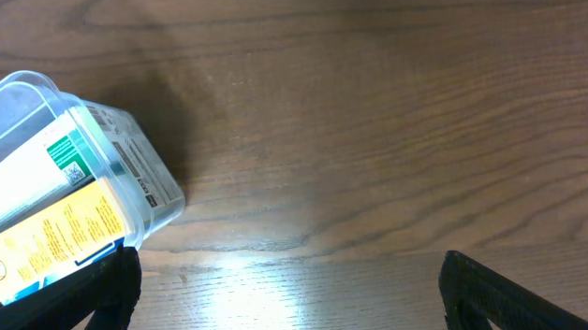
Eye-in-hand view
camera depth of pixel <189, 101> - 10.5 in
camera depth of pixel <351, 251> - 10.4 in
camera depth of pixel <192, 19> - 10.3 in
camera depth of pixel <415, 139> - 10.0 in
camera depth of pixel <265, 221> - 10.6 in
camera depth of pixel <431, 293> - 10.3 in
